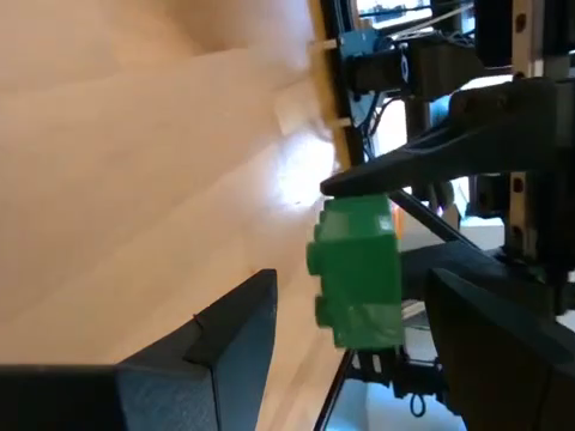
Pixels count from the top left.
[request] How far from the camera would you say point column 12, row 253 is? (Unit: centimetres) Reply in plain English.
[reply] Along the camera's viewing axis, point column 12, row 253 is 18.7 centimetres out.
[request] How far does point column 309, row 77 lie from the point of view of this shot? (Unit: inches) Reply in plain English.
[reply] The camera is separated from point column 309, row 77 by 19.4 inches.
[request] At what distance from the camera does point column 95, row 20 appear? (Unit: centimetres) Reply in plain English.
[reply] Point column 95, row 20 is at a depth of 22.6 centimetres.
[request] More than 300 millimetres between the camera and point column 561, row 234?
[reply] no
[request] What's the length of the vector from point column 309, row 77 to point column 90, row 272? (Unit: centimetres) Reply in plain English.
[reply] The 3D distance between point column 309, row 77 and point column 90, row 272 comes to 36.7 centimetres.
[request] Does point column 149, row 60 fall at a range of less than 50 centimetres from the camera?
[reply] yes
